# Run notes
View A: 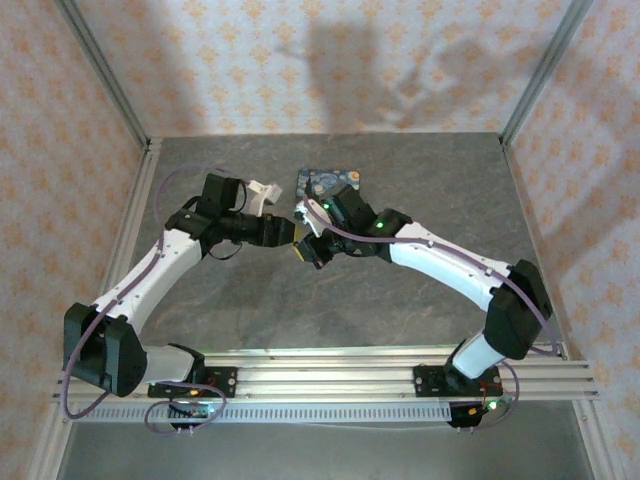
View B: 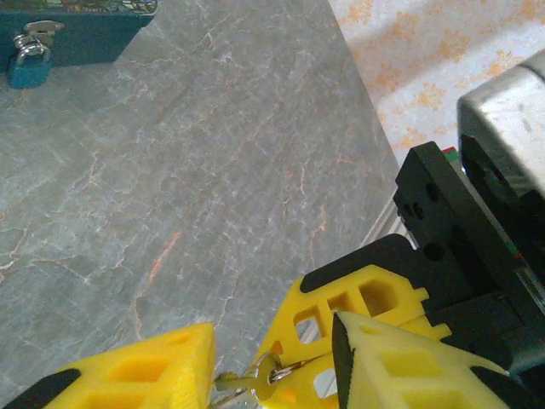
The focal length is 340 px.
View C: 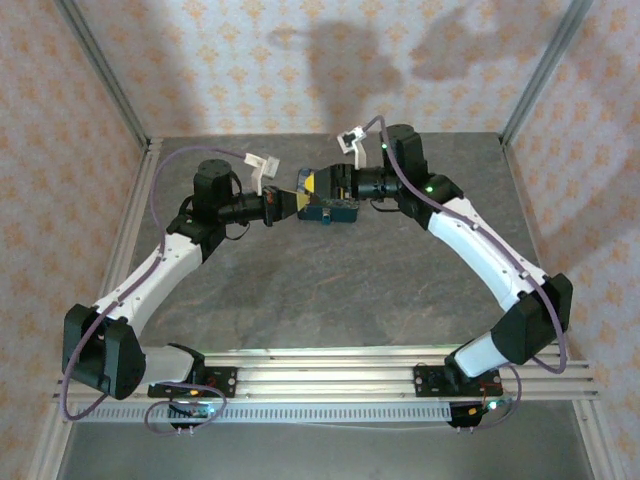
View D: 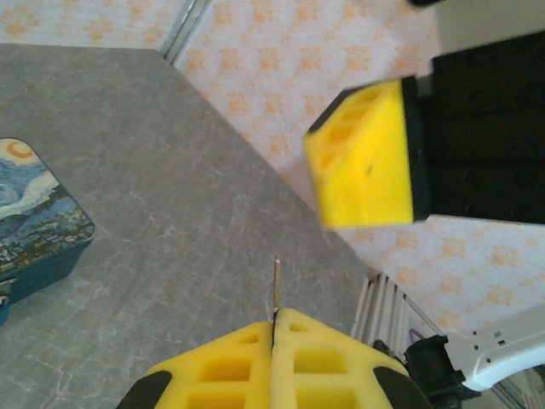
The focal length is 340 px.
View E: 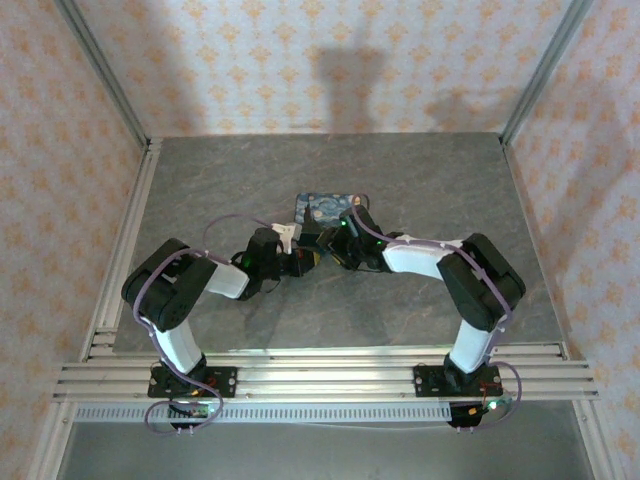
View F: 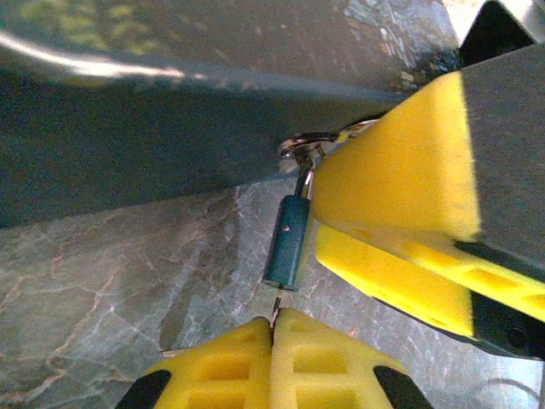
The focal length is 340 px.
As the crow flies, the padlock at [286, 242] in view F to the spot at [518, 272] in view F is 5.1cm.
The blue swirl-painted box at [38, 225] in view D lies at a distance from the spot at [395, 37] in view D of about 63.8cm.
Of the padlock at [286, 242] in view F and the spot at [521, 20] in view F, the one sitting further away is the spot at [521, 20] in view F.
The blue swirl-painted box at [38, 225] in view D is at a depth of 28.3cm.
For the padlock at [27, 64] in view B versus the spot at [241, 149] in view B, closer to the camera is the padlock at [27, 64] in view B.
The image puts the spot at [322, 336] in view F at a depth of 7.8cm.
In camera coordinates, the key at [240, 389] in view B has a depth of 11.9cm.
